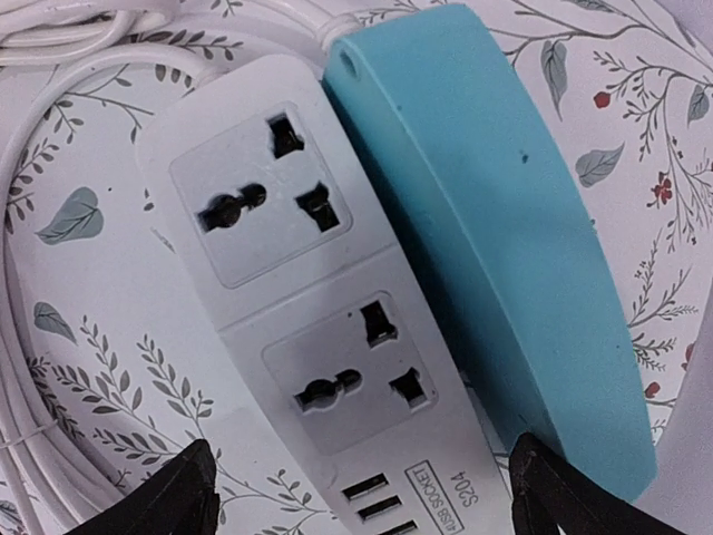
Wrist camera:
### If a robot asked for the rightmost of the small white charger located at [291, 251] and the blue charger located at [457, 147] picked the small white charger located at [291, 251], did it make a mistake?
Yes.

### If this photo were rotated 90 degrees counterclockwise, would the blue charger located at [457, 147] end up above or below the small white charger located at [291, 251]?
Above.

